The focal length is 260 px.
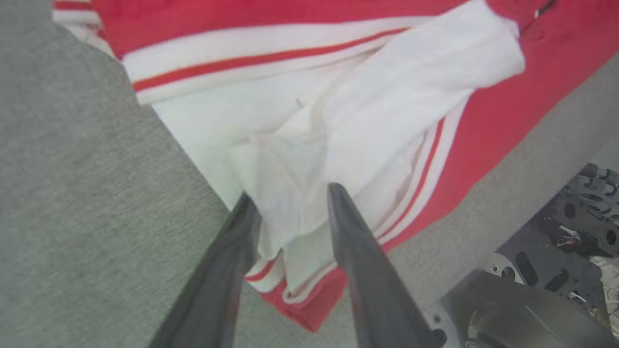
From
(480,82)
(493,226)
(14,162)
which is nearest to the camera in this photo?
(14,162)

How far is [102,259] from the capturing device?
11.5 cm

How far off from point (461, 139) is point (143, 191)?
6.64 inches

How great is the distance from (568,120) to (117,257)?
282mm

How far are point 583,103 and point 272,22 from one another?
0.727ft

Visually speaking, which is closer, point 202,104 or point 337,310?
point 202,104

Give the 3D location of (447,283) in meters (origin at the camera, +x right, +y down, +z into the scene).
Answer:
(0.085, 0.068, 0.162)

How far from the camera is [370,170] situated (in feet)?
0.432

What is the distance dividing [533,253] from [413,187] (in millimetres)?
422

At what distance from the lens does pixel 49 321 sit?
0.111m

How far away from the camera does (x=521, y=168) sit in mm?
167

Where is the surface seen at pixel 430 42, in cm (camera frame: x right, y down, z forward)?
(6.1, -6.6, 13.1)

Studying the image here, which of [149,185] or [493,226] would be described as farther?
[493,226]

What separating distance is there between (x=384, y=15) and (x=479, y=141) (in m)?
0.091

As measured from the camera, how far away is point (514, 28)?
15.5 centimetres

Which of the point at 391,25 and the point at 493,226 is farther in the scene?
the point at 493,226

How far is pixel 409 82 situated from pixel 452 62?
25mm

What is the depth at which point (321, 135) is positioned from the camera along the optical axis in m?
0.125

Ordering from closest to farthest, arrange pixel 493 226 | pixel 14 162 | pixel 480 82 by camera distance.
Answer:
1. pixel 14 162
2. pixel 480 82
3. pixel 493 226

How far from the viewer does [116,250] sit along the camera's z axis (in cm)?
11.6

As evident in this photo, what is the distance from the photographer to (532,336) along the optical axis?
0.276 meters

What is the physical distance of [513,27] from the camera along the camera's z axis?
155 millimetres

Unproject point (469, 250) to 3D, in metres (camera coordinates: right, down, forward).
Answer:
(0.099, 0.048, 0.163)
